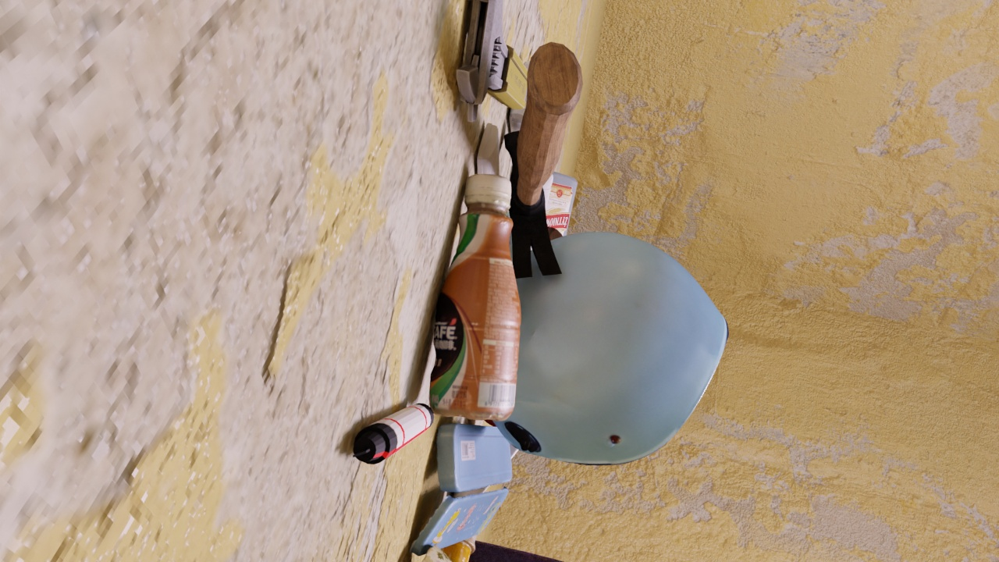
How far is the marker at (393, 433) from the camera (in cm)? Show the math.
Edge pixels: (353, 455), (433, 413)
True size across the line of sight ≈ 5.0 cm
Size in the image = √((433 − 353)² + (455 − 413)²) = 90 px
Focal length ≈ 720 px
Distance = focal length × true size / size in the image = 720 × 5.0 / 90 = 40.0 cm
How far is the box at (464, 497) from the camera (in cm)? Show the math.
Edge pixels: (454, 423), (425, 553)
True size across the line of sight ≈ 13.3 cm
Size in the image = √((454 − 425)² + (553 − 423)²) = 133 px
Distance = focal length × true size / size in the image = 720 × 13.3 / 133 = 72.0 cm
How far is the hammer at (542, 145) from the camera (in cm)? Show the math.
Edge pixels: (551, 42), (524, 278)
True size across the line of sight ≈ 16.5 cm
Size in the image = √((551 − 524)² + (278 − 42)²) = 238 px
Distance = focal length × true size / size in the image = 720 × 16.5 / 238 = 49.9 cm
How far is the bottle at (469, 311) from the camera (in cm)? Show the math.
Edge pixels: (486, 174), (472, 418)
True size across the line of sight ≈ 16.9 cm
Size in the image = √((486 − 472)² + (418 − 174)²) = 244 px
Distance = focal length × true size / size in the image = 720 × 16.9 / 244 = 49.9 cm
